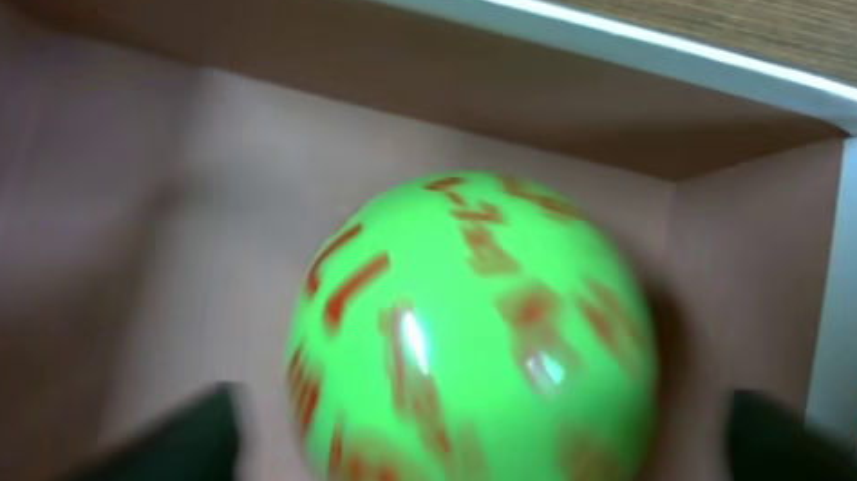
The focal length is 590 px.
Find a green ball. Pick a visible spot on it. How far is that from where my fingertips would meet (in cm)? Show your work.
Where the fingertips would meet: pixel (496, 412), depth ~ 9.5 cm
Green ball: pixel (472, 358), depth ~ 9.7 cm
Forward = object depth - fingertip depth = 9.7 - 9.5 = 0.2 cm
Right of the fingertips ~ -0.4 cm
Down from the fingertips ~ -0.8 cm
Distance = sqrt(forward**2 + right**2 + down**2) = sqrt(0.2**2 + (-0.4)**2 + (-0.8)**2) = 0.9 cm
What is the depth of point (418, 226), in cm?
10.8
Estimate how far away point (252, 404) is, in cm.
16.3
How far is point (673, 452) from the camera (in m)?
0.157
